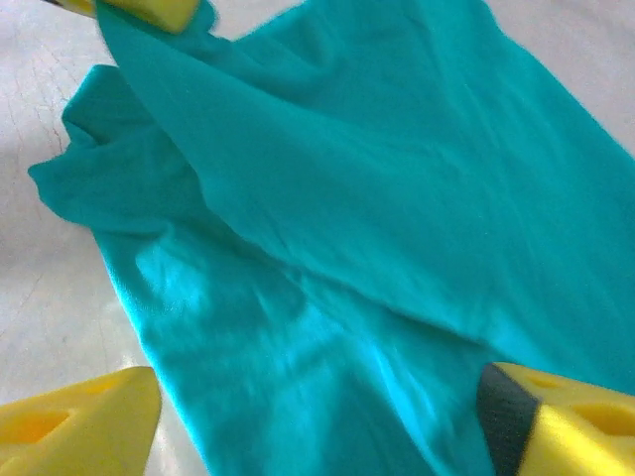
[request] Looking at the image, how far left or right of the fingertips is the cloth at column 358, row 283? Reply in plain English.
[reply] Probably 1.6 centimeters to the right.
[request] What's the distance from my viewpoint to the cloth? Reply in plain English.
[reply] The cloth sits about 14.8 centimeters away.
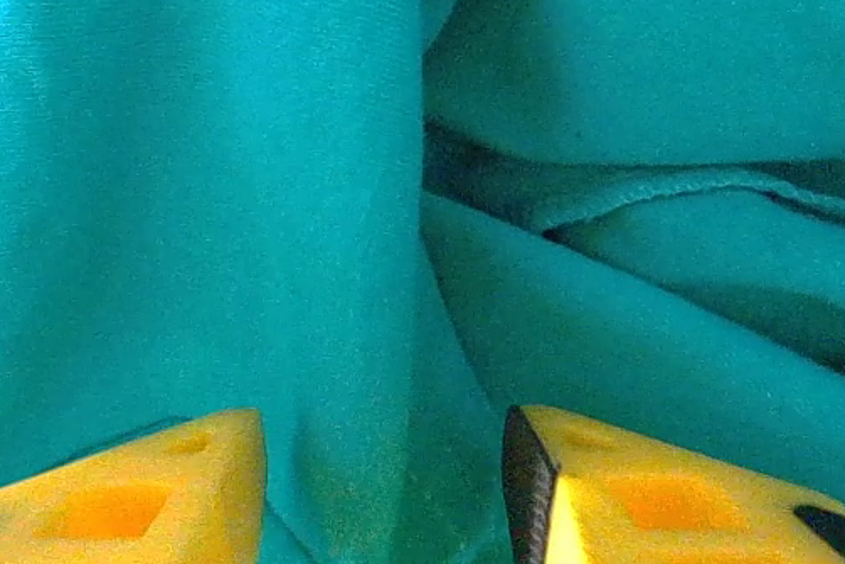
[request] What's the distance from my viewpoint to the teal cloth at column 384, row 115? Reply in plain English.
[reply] The teal cloth sits about 8.3 centimeters away.
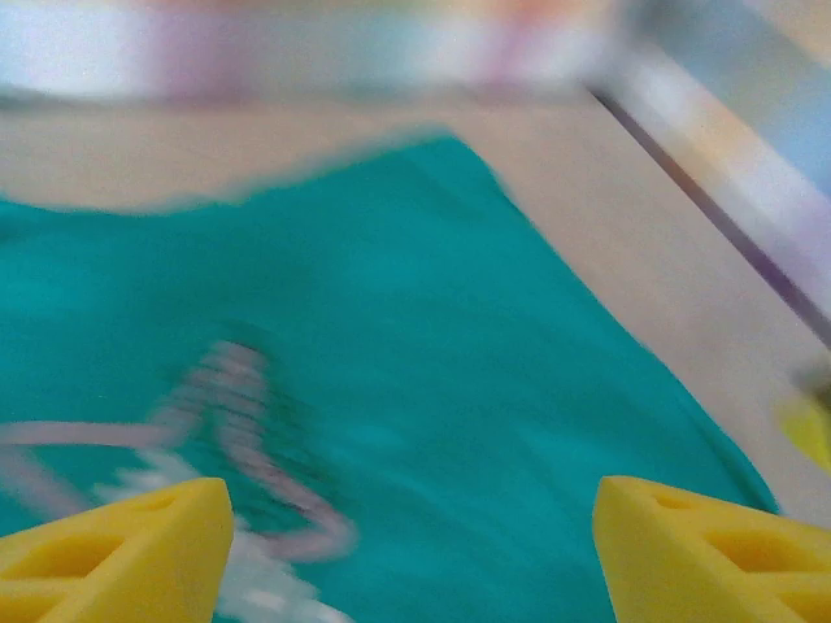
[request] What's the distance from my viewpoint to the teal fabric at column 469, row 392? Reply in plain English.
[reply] The teal fabric sits about 35.7 centimeters away.
